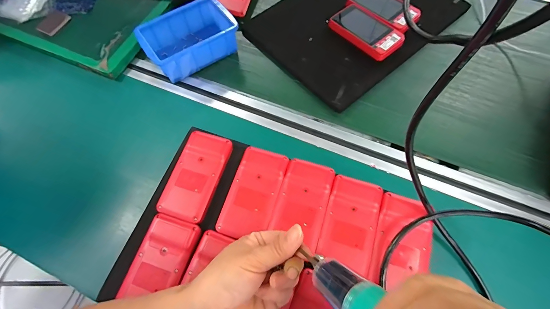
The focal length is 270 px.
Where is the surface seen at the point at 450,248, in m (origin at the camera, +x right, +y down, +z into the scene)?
(0.219, 0.117, 0.334)

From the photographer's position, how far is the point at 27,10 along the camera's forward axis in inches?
19.89

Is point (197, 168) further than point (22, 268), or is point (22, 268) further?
point (22, 268)

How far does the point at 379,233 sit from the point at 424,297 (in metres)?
0.211

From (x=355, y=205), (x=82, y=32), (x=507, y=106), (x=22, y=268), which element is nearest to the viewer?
(x=355, y=205)

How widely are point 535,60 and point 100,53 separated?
29.69 inches

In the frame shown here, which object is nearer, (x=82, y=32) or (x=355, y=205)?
(x=355, y=205)

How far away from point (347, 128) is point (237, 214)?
20.9 centimetres

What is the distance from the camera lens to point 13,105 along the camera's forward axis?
471mm

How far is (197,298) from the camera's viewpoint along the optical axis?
0.223m

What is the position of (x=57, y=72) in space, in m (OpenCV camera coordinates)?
(-0.399, -0.150, 0.493)

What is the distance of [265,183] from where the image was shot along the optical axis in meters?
0.350

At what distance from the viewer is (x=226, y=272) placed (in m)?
0.226

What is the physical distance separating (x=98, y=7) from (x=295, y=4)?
37.9cm

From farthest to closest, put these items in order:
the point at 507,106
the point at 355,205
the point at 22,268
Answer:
the point at 22,268 → the point at 507,106 → the point at 355,205

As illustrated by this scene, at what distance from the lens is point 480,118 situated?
43.8 cm

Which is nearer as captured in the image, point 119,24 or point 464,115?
point 464,115

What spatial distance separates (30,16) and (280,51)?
0.478 m

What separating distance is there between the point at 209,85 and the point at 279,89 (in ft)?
0.393

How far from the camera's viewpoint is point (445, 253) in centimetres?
33.7

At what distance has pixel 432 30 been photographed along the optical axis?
489 mm

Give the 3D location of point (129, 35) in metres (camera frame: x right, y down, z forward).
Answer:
(-0.260, -0.213, 0.481)

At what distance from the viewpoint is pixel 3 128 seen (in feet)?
1.522
